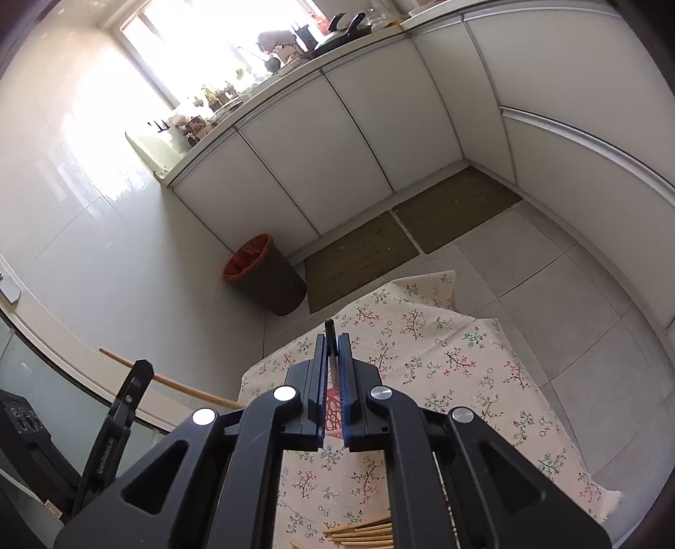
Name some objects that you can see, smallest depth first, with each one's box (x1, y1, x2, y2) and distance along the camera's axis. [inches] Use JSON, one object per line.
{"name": "floral tablecloth", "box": [239, 271, 621, 549], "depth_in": 15.5}
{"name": "white cabinet", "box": [324, 38, 462, 191], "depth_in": 32.7}
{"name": "white cabinet", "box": [240, 76, 392, 234], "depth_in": 36.7}
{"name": "brown trash can", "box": [224, 234, 307, 316], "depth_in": 37.9}
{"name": "dark floor mat", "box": [394, 167, 521, 253], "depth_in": 40.3}
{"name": "white cabinet", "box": [176, 133, 318, 255], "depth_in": 40.5}
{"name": "dark floor mat", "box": [305, 212, 418, 313], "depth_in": 43.4}

